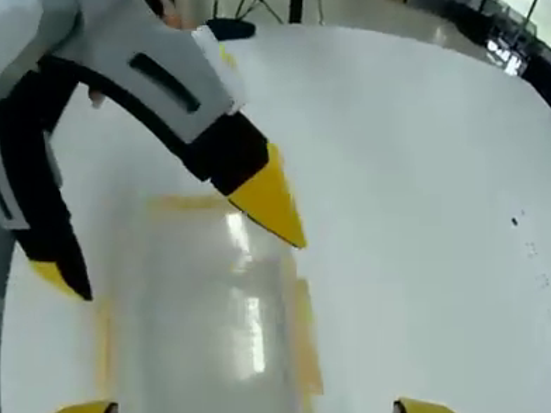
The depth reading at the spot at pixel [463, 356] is 19.9 cm.
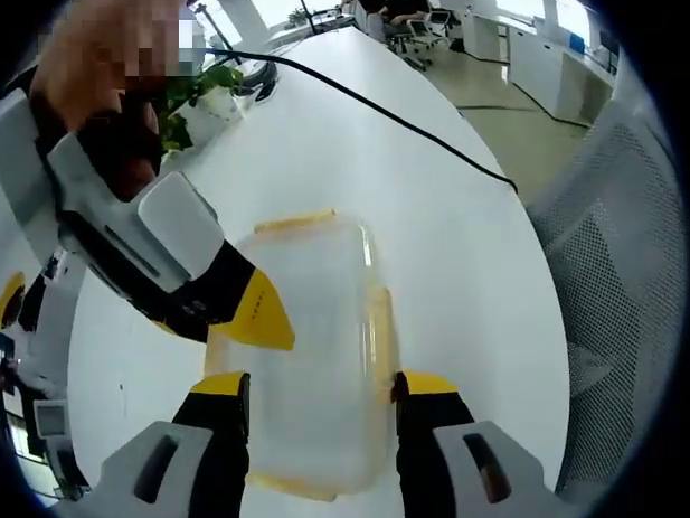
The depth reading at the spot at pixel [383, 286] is 20.4 cm.
